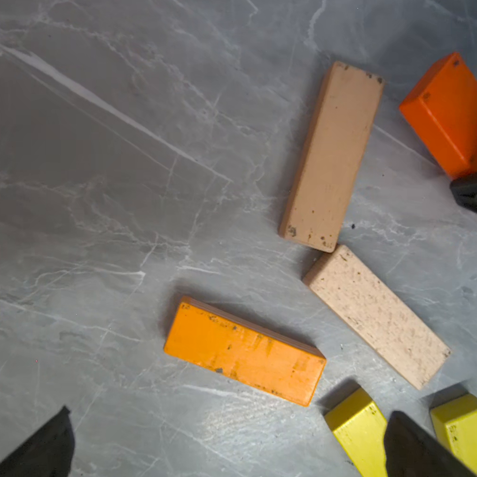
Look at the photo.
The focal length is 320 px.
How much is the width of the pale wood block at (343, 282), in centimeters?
2.9 cm
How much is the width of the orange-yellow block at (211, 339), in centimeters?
3.0 cm
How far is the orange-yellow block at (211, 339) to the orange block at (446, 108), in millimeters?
155 mm
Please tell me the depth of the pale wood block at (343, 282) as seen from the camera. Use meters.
0.170 m
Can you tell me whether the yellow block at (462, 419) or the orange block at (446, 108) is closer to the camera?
The orange block
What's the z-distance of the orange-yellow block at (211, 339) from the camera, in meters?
0.168 m
